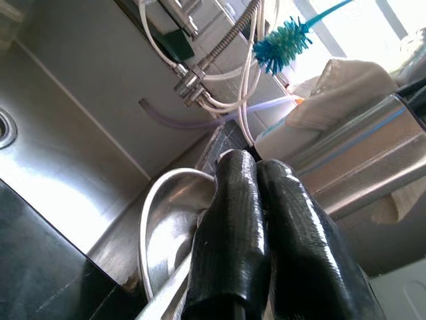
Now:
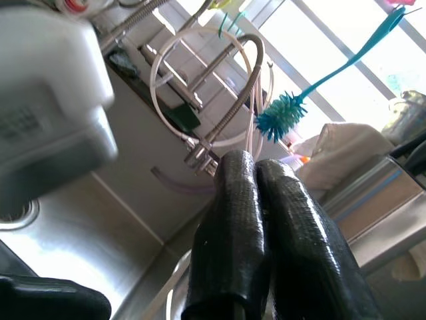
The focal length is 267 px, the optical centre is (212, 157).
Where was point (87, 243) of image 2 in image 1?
[71, 171]
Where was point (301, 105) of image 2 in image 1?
[306, 34]
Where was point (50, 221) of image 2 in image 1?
[29, 146]
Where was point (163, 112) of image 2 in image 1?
[153, 36]
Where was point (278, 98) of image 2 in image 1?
[282, 24]
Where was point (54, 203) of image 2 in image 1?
[32, 128]
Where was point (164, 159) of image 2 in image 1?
[153, 90]
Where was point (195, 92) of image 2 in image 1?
[190, 15]
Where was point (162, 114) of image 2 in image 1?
[153, 39]
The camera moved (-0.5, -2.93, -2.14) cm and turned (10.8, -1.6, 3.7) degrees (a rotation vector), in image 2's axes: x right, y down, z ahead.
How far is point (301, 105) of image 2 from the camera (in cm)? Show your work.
Match in image 1: (306, 34)
Lens distortion: small
With the camera's turn undone = (306, 34) rotated by (-10.8, 1.6, -3.7) degrees = (302, 84)
Shift in y = 84 - 105 = -21 px
Pixels from centre = 84 - 157 = -73 px
Depth = (focal length * move down - pixels from centre * move ahead) / shift = (267 * (-2.93) - (-73) * (-2.14)) / (-21) = (-782.31 - 156.22) / (-21) = -938.53 / (-21) = 44.7 cm
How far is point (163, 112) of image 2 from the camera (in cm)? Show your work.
Match in image 1: (153, 36)
Lens distortion: small
With the camera's turn undone = (153, 36) rotated by (-10.8, 1.6, -3.7) degrees = (159, 96)
Shift in y = 96 - 112 = -16 px
Pixels from centre = 96 - 157 = -61 px
Depth = (focal length * move down - pixels from centre * move ahead) / shift = (267 * (-2.93) - (-61) * (-2.14)) / (-16) = (-782.31 - 130.54) / (-16) = -912.85 / (-16) = 57.1 cm
